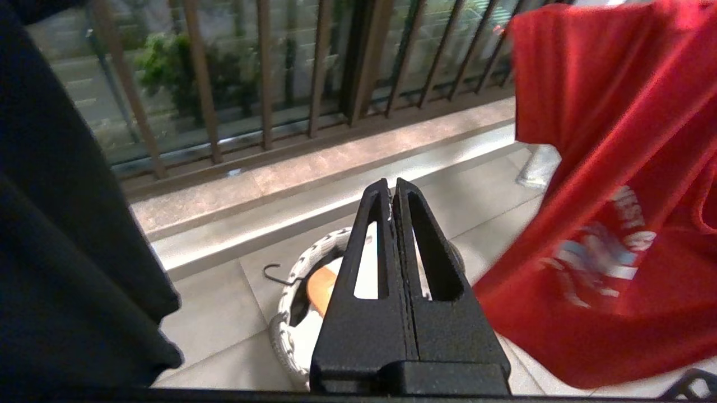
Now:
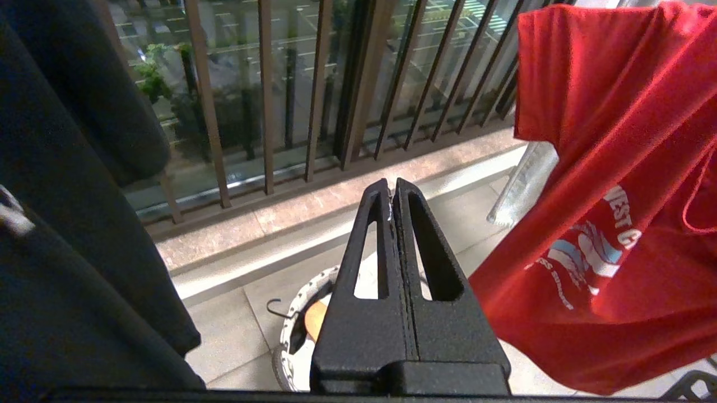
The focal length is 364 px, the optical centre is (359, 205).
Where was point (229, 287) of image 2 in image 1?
[221, 257]
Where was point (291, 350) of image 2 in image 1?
[292, 322]
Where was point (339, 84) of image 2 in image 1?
[348, 22]
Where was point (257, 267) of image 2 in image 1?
[254, 237]
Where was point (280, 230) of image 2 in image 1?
[279, 192]
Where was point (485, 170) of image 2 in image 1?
[504, 138]
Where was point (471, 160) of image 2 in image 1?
[491, 124]
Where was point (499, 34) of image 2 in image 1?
out of view
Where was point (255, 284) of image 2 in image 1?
[251, 256]
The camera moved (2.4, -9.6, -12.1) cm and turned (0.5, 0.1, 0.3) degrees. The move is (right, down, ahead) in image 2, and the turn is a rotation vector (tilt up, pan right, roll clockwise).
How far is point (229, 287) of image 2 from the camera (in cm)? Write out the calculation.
In image 1: (221, 257)
Lens distortion: small
Corrected for the turn = (221, 257) rotated by (-0.5, -0.1, -0.3) degrees = (220, 261)
Disparity in y = 261 - 287 = -26 px
Pixels from centre = 261 - 205 = 56 px
Depth = (focal length * move down - pixels from centre * move ahead) / disparity = (364 * (-9.6) - 56 * (-12.1)) / (-26) = (-3494.4 - (-677.6)) / (-26) = -2816.8 / (-26) = 108.3 cm
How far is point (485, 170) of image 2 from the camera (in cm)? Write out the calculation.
In image 1: (504, 138)
Lens distortion: small
Corrected for the turn = (504, 138) rotated by (-0.5, -0.1, -0.3) degrees = (503, 141)
Disparity in y = 141 - 170 = -29 px
Pixels from centre = 141 - 205 = -64 px
Depth = (focal length * move down - pixels from centre * move ahead) / disparity = (364 * (-9.6) - (-64) * (-12.1)) / (-29) = (-3494.4 - 774.4) / (-29) = -4268.8 / (-29) = 147.2 cm
